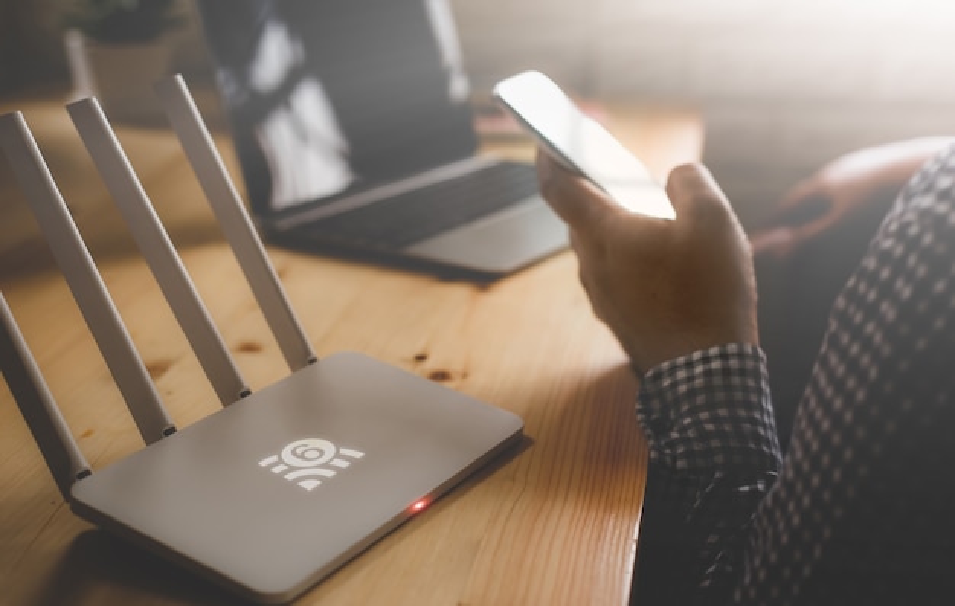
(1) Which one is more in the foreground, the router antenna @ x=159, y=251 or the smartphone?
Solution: the router antenna
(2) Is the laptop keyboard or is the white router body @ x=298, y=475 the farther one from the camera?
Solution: the laptop keyboard
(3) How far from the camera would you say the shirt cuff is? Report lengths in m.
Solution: 0.697 m
